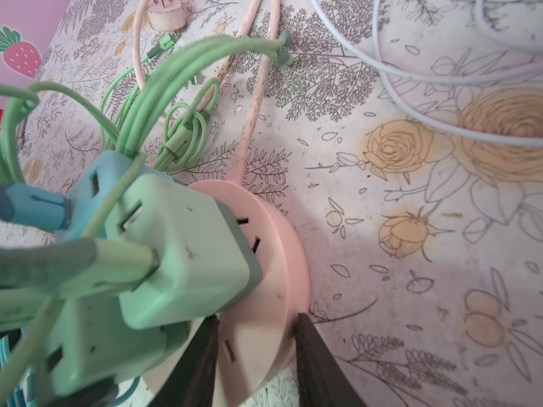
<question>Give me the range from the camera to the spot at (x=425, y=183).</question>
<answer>Approximately 105 mm.</answer>
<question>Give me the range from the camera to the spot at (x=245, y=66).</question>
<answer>Approximately 173 mm.</answer>
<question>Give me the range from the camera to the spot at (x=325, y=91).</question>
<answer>Approximately 137 mm.</answer>
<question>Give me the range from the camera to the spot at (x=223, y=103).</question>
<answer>Approximately 173 mm.</answer>
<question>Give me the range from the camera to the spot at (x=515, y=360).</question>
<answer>Approximately 83 mm.</answer>
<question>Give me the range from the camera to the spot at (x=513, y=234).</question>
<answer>Approximately 90 mm.</answer>
